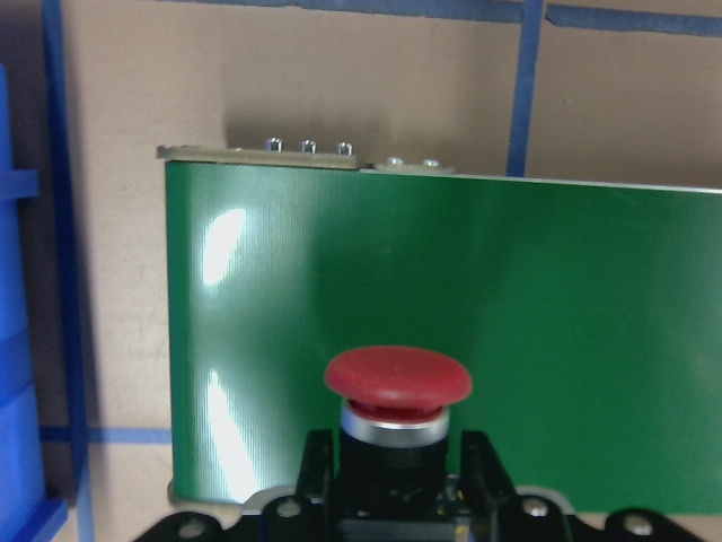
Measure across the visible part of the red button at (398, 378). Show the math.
True size: about 4.2 cm
Edges: (328, 386), (467, 372)
Size in pixels = sqrt((467 - 328)^2 + (386 - 372)^2) = 140 px
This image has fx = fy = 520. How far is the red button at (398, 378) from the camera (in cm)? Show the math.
Depth = focal length * true size / size in pixels = 520 * 4.2 / 140 = 15.6 cm
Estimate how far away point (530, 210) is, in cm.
21.5
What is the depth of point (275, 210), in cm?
21.1
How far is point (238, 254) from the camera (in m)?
0.214
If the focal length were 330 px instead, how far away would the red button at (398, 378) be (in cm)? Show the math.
Depth = focal length * true size / size in pixels = 330 * 4.2 / 140 = 9.9 cm
